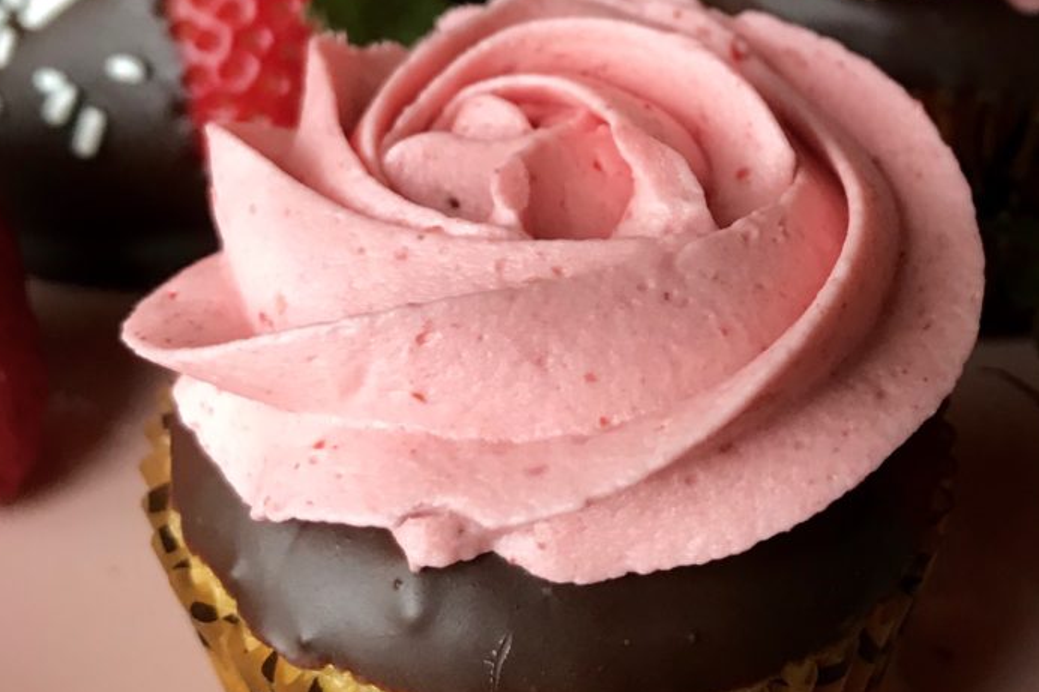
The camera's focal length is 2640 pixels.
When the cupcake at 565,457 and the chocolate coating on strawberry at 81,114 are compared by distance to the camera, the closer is the cupcake.
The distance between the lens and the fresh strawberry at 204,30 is 0.254 metres.
